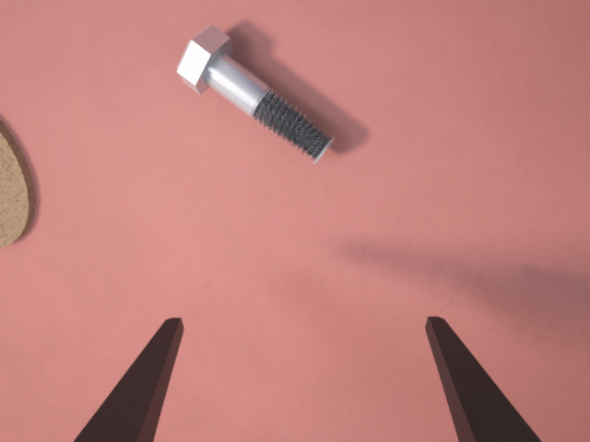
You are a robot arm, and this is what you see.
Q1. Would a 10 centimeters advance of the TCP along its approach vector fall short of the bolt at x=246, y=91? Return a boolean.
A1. False

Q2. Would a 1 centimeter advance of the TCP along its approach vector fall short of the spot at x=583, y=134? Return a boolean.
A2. True

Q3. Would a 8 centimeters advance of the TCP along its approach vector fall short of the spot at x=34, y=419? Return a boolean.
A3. False

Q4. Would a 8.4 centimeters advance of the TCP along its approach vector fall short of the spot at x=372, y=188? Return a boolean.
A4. False

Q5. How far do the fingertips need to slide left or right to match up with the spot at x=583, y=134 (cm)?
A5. About 8.6 centimeters right.

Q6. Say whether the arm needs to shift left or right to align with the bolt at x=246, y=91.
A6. Left.

